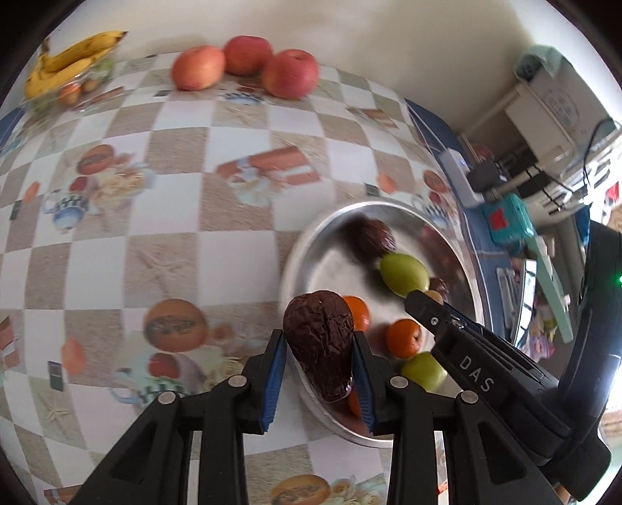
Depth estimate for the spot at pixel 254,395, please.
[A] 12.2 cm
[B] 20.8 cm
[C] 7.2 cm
[C] 7.2 cm
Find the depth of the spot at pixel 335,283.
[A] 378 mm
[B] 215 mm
[B] 215 mm
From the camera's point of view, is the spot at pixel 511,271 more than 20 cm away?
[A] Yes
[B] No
[A] Yes
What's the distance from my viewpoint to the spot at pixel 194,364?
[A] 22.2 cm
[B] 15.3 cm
[B] 15.3 cm
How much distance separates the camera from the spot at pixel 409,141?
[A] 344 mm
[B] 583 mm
[A] 344 mm
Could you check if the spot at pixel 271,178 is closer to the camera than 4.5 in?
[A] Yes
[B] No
[B] No
